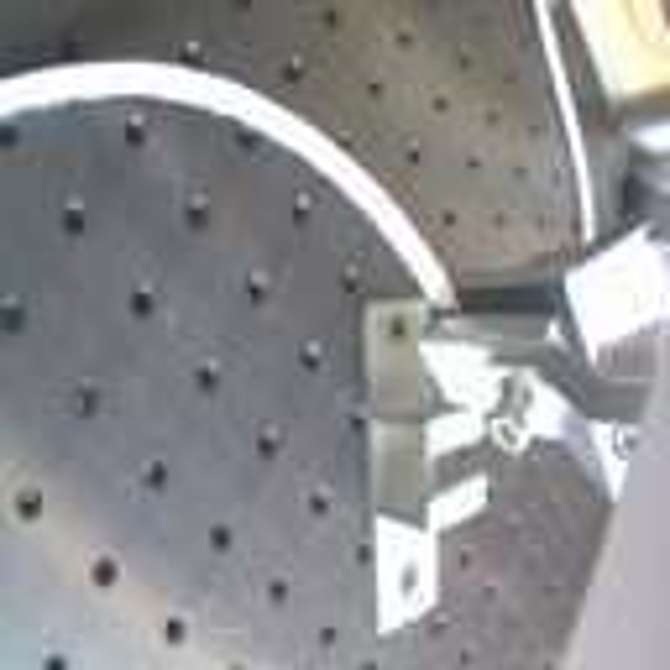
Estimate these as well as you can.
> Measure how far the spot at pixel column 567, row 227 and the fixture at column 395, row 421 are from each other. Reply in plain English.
The distance separating the spot at pixel column 567, row 227 and the fixture at column 395, row 421 is roughly 0.149 m.
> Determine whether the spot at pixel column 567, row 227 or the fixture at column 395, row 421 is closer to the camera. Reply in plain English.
Of the spot at pixel column 567, row 227 and the fixture at column 395, row 421, the lower depth value goes to the fixture at column 395, row 421.
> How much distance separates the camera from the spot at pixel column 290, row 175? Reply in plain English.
Measured from the camera, the spot at pixel column 290, row 175 is 0.165 m away.
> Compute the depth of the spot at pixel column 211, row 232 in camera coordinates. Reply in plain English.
Looking through the camera, the spot at pixel column 211, row 232 is about 0.149 m away.
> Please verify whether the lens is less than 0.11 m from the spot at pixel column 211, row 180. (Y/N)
N
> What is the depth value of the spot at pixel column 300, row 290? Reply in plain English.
From the lens, the spot at pixel column 300, row 290 is about 0.167 m away.
